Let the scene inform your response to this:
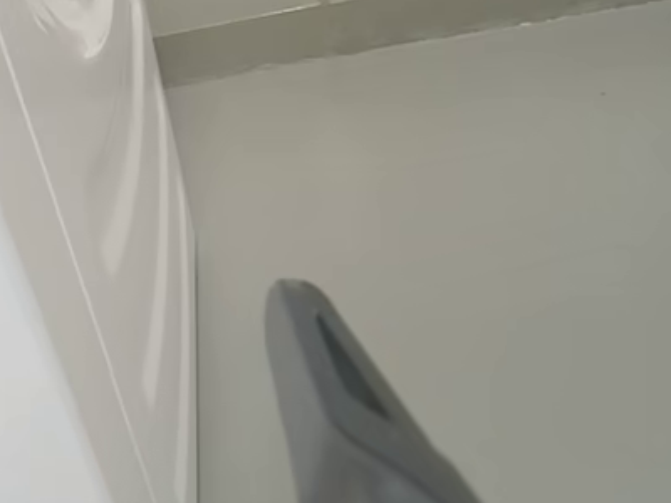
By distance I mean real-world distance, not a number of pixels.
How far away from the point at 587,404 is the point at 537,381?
33mm

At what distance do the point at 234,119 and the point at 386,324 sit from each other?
1.112ft

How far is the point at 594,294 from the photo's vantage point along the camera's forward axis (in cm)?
68.8

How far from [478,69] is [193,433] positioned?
20.95 inches

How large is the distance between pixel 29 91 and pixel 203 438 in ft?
1.279

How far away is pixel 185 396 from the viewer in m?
0.546

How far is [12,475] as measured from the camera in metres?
0.295

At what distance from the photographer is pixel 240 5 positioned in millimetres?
956

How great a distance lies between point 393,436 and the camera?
84 millimetres

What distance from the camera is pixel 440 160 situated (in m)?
0.822

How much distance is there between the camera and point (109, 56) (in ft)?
1.406

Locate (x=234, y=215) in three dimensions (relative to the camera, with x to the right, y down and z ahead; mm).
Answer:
(-93, -32, 785)

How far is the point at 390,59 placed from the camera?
3.166 feet

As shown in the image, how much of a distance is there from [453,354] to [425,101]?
1.098 ft

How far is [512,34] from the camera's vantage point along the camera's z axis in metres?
0.972

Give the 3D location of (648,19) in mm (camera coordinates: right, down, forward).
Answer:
(315, -244, 964)

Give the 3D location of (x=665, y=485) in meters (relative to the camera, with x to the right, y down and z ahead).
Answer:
(0.184, 0.135, 0.570)

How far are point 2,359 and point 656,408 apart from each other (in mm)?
470

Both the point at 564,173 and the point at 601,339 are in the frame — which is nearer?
the point at 601,339

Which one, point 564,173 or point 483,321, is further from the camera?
point 564,173
